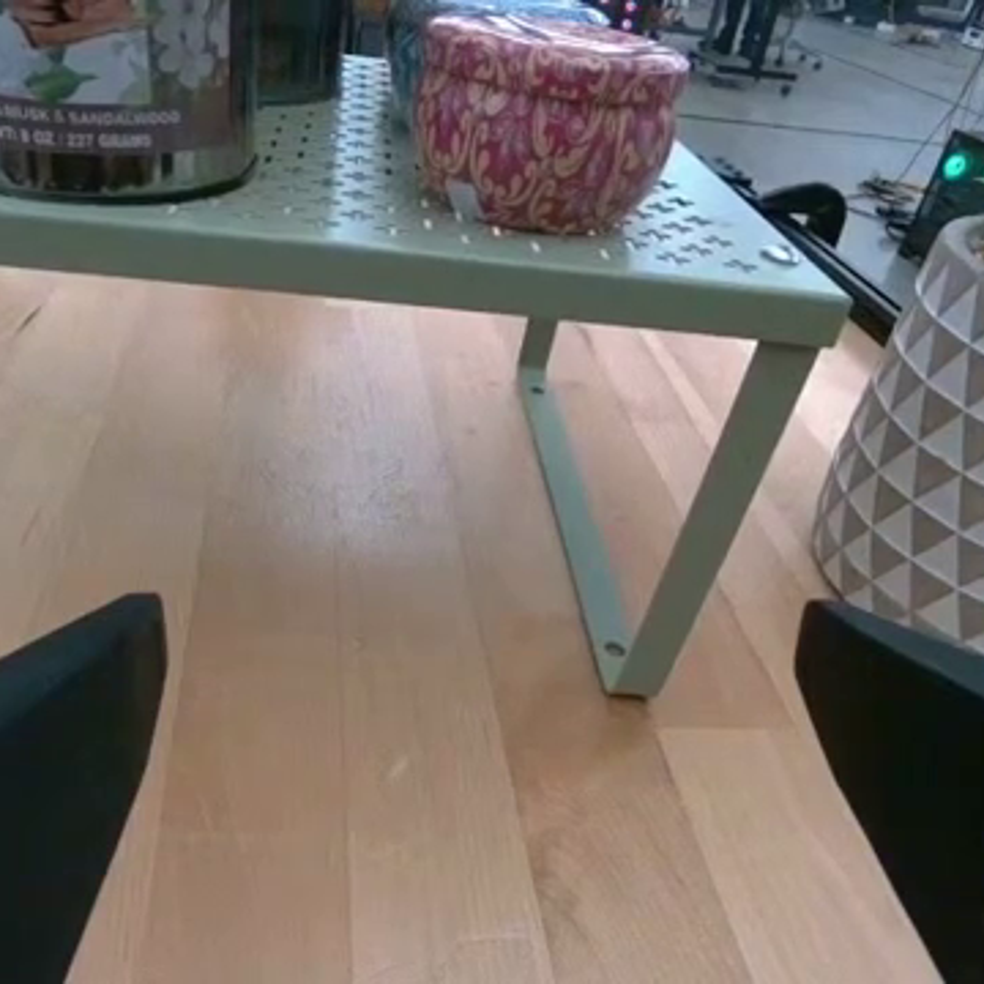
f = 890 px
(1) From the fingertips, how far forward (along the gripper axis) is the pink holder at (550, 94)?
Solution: Approximately 4.2 in.
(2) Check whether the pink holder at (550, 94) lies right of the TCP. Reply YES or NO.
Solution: YES.
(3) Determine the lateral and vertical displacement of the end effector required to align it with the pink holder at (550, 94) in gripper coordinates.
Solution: Right 0.7 in / up 2.7 in.
